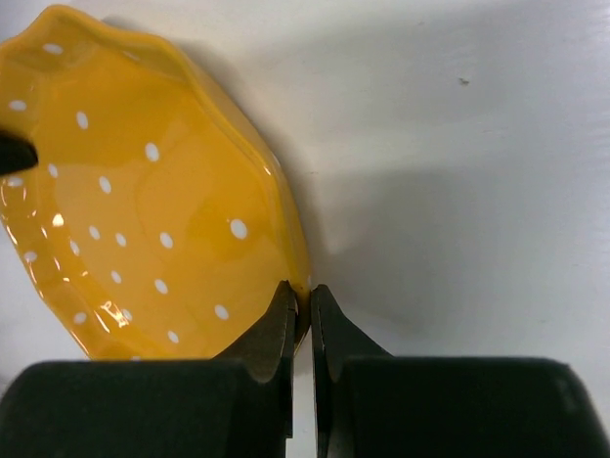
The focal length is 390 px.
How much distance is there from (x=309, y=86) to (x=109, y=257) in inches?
5.79

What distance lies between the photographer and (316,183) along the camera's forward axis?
139mm

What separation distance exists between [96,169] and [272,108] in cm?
10.3

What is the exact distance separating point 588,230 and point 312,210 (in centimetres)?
8.6

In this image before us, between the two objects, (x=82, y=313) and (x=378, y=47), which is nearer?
(x=378, y=47)

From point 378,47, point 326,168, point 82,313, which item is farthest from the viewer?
point 82,313

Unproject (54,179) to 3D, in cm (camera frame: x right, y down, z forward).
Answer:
(-13.5, -2.6, 20.7)

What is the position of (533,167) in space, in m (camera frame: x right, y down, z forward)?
(0.063, -0.017, 0.104)

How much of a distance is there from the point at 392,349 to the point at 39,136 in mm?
201

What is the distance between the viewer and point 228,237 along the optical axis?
15.8 centimetres

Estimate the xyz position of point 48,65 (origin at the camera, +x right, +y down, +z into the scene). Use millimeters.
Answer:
(-112, -71, 169)

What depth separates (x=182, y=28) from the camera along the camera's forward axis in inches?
5.65

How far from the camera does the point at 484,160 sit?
0.359 ft

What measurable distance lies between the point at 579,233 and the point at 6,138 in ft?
0.80

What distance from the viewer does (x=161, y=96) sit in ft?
0.49

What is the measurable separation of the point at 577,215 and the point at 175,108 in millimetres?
140

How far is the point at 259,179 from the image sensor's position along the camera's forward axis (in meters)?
0.13

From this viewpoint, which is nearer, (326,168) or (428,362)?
(428,362)

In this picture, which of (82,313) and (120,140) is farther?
(82,313)

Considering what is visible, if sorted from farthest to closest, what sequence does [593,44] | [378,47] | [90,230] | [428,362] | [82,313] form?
[82,313]
[90,230]
[378,47]
[593,44]
[428,362]

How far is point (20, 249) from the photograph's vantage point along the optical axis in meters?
0.22

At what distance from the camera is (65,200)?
20.9 centimetres

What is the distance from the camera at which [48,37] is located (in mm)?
155
